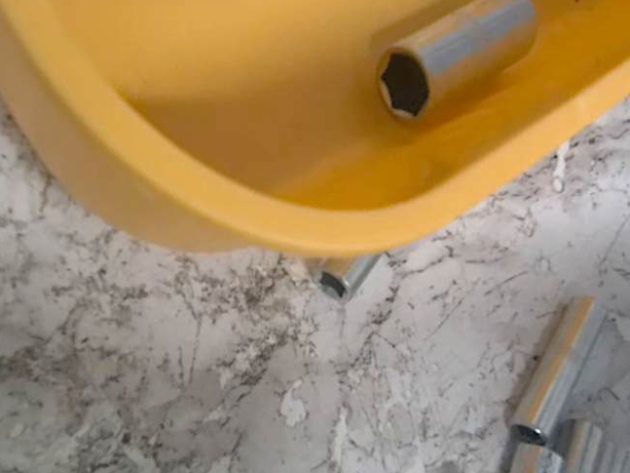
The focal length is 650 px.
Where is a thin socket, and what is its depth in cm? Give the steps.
Location: (464, 48)
Edges: (382, 94), (533, 7)
Apparent span = √((533 - 382)² + (94 - 7)²) = 174 px
Real span ≈ 4.7 cm
Distance = focal length · real span / apparent span = 650 · 4.7 / 174 = 17.6 cm
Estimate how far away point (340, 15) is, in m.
0.17
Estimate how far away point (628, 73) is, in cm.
12.1
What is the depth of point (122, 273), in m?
0.14
